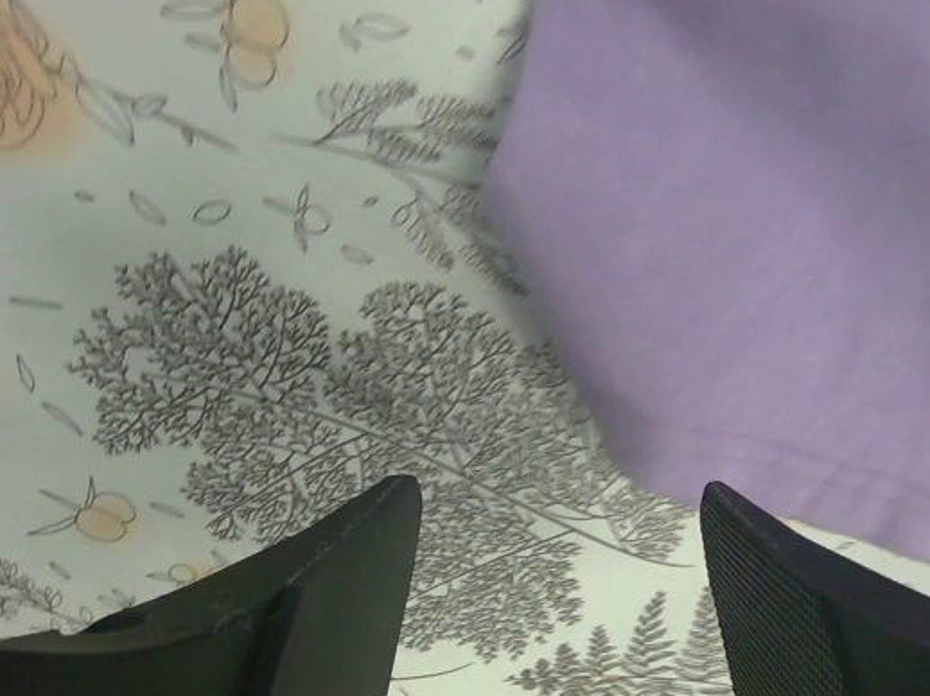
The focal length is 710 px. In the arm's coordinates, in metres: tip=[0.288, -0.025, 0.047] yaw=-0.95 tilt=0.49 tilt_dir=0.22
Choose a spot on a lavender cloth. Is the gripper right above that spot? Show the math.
Lavender cloth: pixel (823, 221)
Spot straight below the gripper: (530, 434)
Offset right in the picture ≈ 0.069 m
Offset up in the picture ≈ 0.052 m
Picture right, in the arm's axes = (cos(yaw), sin(yaw)) = (cos(-0.95), sin(-0.95)) = (0.582, -0.813)
Picture up, in the arm's axes = (-sin(yaw), cos(yaw)) = (0.813, 0.582)
Move = offset right · picture right + offset up · picture up = 0.069 · (0.582, -0.813) + 0.052 · (0.813, 0.582) = (0.082, -0.026) m
Target = tip + move = (0.288, -0.025) + (0.082, -0.026) = (0.370, -0.051) m
Length of the move = √(0.082² + (-0.026)²) = 0.086 m
Lined up (within 0.02 m)? 0.086 ≥ 0.02, so no
